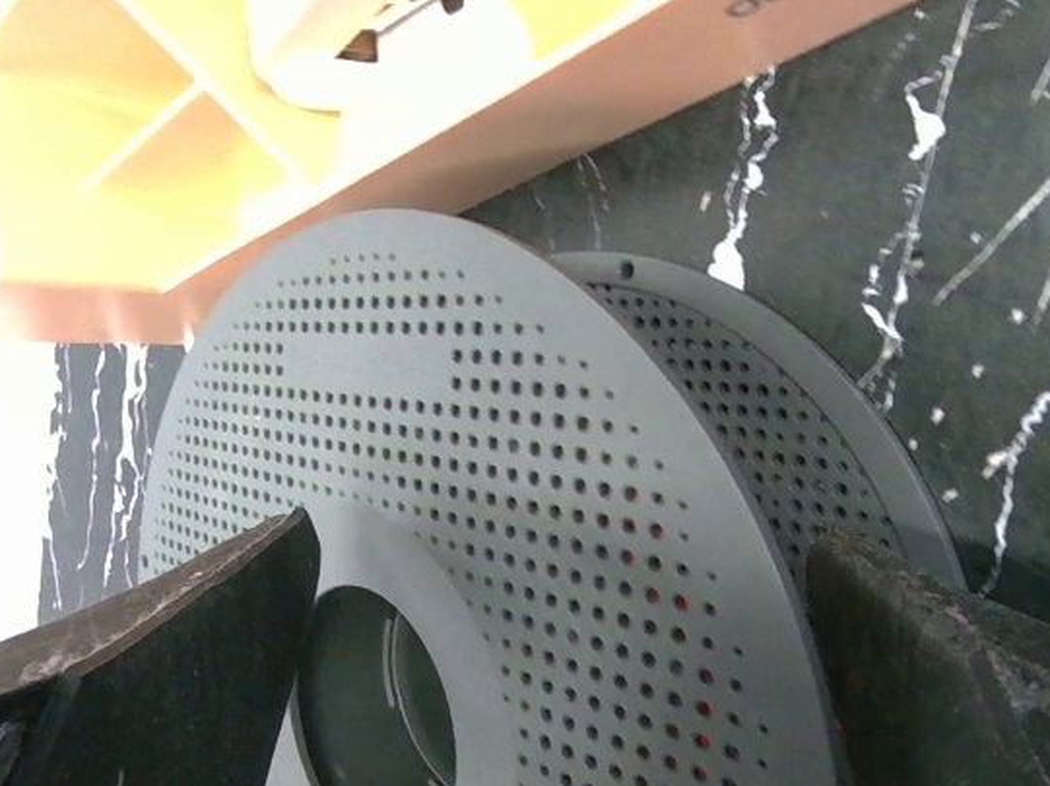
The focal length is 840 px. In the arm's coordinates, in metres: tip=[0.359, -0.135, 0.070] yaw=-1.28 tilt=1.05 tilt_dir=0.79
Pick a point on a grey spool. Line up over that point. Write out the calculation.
Grey spool: at (420, 393)
Spot straight below the gripper: (553, 540)
Offset right in the picture ≈ -0.015 m
Offset up in the picture ≈ 0.025 m
Picture right, in the arm's axes = (cos(yaw), sin(yaw)) = (cos(-1.28), sin(-1.28)) = (0.287, -0.958)
Picture up, in the arm's axes = (-sin(yaw), cos(yaw)) = (0.958, 0.287)
Move = offset right * picture right + offset up * picture up = -0.015 * (0.287, -0.958) + 0.025 * (0.958, 0.287) = (0.020, 0.022) m
Target = tip + move = (0.359, -0.135) + (0.020, 0.022) = (0.379, -0.113) m
Distance to move = sqrt(0.020^2 + 0.022^2) = 0.030 m
Lined up already (within 0.02 m)? 0.030 >= 0.02, so no
